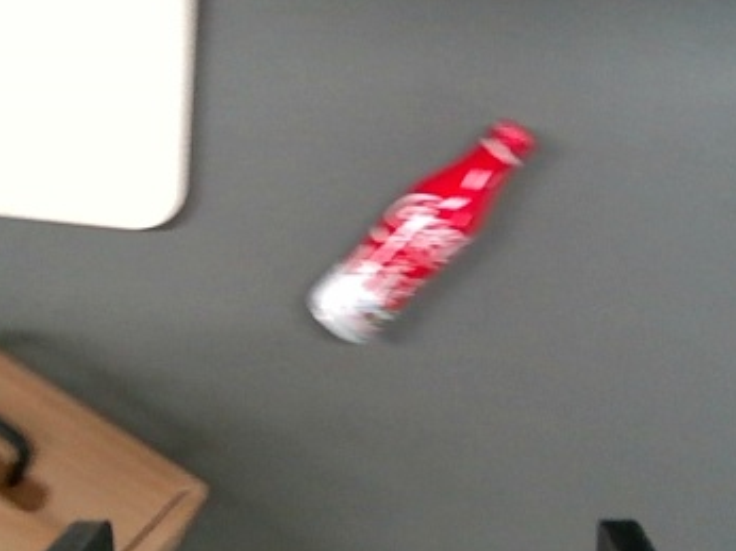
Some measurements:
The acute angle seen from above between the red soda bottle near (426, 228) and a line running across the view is 47 degrees.
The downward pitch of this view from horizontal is 77 degrees.
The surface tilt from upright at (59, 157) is 90 degrees.
